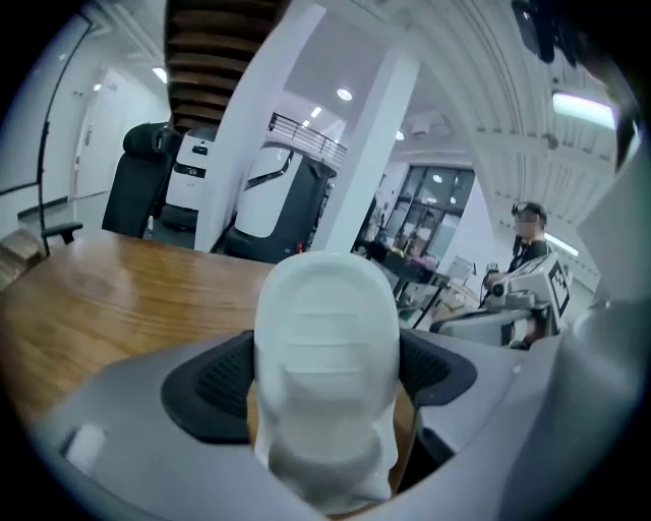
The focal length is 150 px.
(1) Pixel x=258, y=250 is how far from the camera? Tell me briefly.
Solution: Approximately 1.28 m.
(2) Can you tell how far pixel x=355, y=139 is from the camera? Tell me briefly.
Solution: Roughly 0.94 m.
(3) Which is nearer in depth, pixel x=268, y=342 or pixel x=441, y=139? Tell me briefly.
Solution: The closer one is pixel x=268, y=342.
